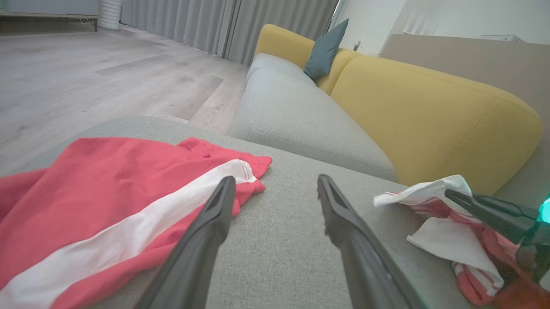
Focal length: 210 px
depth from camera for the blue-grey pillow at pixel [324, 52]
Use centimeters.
About 172.0 centimeters
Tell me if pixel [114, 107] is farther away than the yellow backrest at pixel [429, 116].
Yes
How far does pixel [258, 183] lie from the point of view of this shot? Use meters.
About 0.286 meters
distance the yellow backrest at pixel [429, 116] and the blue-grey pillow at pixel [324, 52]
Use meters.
About 1.286 meters
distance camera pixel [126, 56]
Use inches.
About 70.9 inches
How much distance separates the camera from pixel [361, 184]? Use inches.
About 16.3 inches
